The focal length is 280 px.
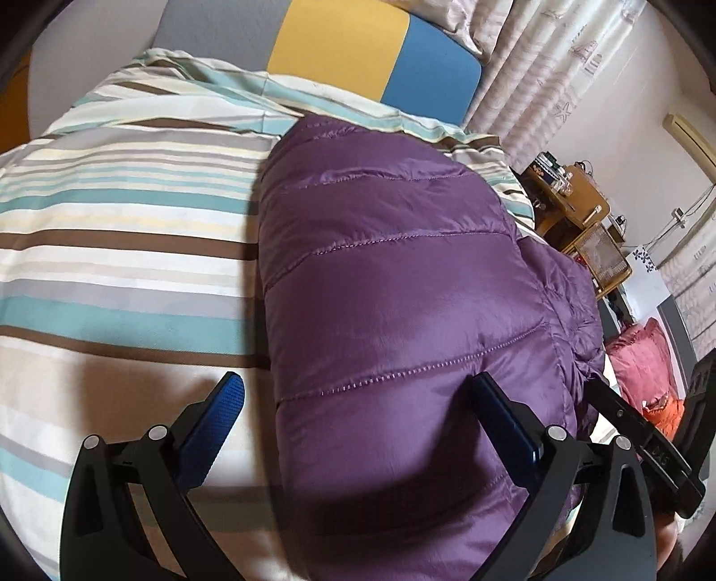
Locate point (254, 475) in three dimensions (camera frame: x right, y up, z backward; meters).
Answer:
(-0.053, -0.090, -0.112)

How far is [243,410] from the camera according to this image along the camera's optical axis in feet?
0.426

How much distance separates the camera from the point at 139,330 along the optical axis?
12.2 cm

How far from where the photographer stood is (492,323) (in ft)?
0.400

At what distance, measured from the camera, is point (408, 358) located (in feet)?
0.349

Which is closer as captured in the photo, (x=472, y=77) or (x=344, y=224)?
(x=344, y=224)

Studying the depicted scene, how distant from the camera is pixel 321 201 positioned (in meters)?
0.149

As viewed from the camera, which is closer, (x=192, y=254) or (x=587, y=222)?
(x=192, y=254)

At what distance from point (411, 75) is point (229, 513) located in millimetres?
1058

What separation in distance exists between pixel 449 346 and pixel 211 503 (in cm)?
13.8

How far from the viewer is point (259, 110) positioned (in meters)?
0.354

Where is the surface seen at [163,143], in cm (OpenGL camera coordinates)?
(-21.7, 17.3, -21.3)

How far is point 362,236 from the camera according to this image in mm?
135

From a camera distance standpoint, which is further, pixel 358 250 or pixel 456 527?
pixel 358 250

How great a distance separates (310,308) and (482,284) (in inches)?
3.40

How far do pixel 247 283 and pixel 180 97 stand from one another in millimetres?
410

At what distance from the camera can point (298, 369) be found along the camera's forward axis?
0.365 feet

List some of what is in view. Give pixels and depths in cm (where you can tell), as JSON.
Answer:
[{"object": "striped bed", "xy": [116, 250]}, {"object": "purple quilted puffer jacket", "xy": [394, 285], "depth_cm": 12.1}]
